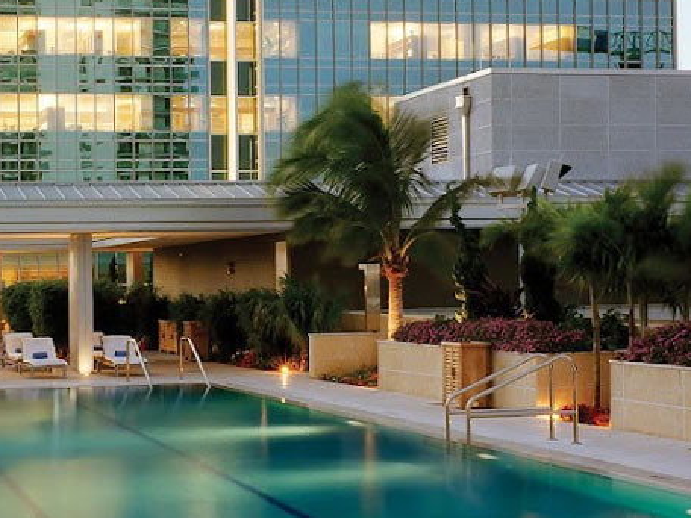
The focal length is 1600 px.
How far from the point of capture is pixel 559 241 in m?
18.6

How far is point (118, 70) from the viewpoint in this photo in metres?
70.5

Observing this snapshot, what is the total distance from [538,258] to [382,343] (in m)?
3.90

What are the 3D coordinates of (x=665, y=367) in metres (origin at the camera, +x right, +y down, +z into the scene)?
(3.34, 1.12, 16.80)

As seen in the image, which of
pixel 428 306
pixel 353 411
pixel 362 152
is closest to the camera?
pixel 353 411

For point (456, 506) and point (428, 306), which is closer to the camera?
point (456, 506)

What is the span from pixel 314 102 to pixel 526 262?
49447mm

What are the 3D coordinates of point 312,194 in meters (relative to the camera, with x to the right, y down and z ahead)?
(-0.53, -1.04, 25.81)

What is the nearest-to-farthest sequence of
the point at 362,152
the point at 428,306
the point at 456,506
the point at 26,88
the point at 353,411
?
the point at 456,506 → the point at 353,411 → the point at 362,152 → the point at 428,306 → the point at 26,88

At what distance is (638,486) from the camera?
1388cm

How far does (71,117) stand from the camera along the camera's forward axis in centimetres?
6997

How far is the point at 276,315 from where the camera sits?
28.4m

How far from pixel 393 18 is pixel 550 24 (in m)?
7.56

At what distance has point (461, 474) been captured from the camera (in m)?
15.4

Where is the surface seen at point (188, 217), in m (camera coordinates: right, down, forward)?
(-2.80, -0.75, 28.55)

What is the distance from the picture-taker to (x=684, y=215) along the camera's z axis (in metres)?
18.2

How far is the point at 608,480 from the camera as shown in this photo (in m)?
14.3

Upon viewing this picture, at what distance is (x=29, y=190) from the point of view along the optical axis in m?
30.0

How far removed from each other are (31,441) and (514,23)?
188 feet

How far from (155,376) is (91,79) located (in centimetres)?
4367

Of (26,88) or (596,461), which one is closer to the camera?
(596,461)

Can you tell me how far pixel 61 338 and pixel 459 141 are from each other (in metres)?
10.7

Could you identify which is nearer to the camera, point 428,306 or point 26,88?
point 428,306
